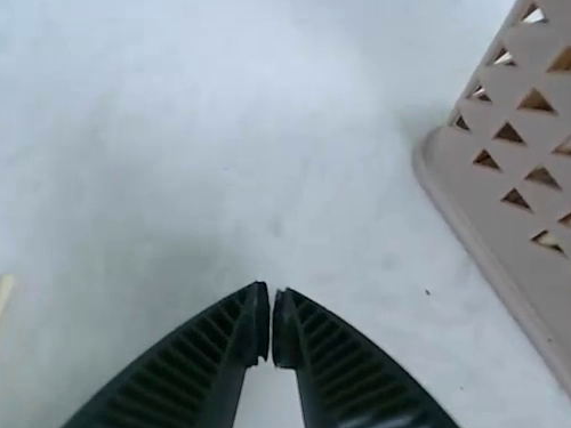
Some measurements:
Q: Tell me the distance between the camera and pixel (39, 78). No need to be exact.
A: It's 214mm away.
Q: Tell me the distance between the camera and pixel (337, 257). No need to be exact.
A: It's 190mm away.
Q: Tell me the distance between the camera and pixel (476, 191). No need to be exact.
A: It's 181mm away.
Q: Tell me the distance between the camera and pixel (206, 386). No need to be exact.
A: It's 98mm away.
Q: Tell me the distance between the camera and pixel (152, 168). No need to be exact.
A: It's 200mm away.
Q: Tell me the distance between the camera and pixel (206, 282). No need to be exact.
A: It's 182mm away.
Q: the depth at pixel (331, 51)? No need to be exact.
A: Estimated at 233mm.
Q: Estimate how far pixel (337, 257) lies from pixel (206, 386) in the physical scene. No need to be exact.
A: Approximately 100mm.
